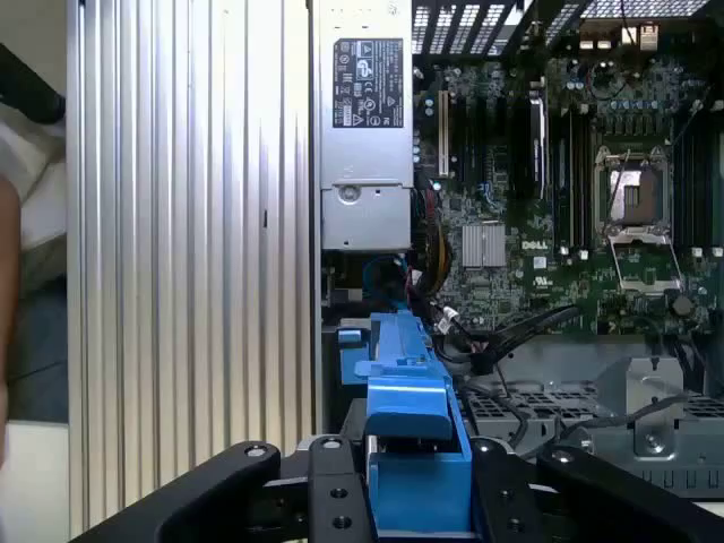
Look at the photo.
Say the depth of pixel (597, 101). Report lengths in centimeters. 44.5 centimetres
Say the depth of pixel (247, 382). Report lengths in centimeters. 48.5 centimetres
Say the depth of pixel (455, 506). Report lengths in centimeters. 10.2 centimetres
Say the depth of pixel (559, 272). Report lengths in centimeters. 45.7 centimetres
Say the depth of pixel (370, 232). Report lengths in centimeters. 31.5 centimetres
